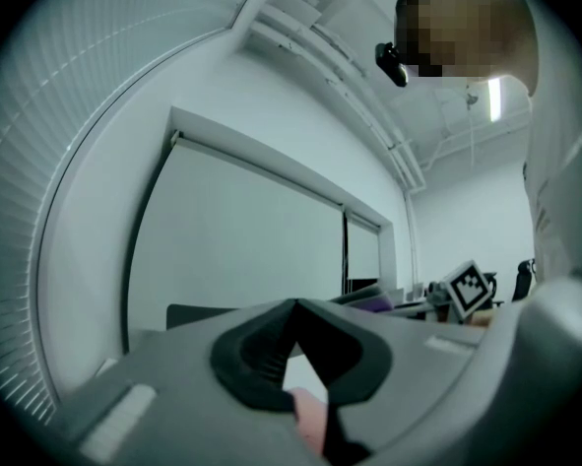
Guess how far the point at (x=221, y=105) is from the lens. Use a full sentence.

Seen from the camera, the point at (x=221, y=105) lies at a depth of 0.61 metres.

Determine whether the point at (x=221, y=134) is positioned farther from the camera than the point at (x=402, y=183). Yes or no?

No.

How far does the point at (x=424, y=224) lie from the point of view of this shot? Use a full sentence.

Along the camera's viewing axis, the point at (x=424, y=224) is 2.27 metres out.

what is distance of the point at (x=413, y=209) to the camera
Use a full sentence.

The point at (x=413, y=209) has a depth from the camera of 2.48 metres.

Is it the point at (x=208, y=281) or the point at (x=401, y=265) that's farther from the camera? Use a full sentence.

Depth comparison of the point at (x=208, y=281) and the point at (x=401, y=265): the farther is the point at (x=401, y=265).

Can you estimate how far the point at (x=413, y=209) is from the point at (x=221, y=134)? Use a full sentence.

Between the point at (x=221, y=134) and the point at (x=413, y=209), the distance is 3.38 metres.

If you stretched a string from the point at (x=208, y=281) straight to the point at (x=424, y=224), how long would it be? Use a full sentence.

Between the point at (x=208, y=281) and the point at (x=424, y=224), the distance is 3.38 metres.

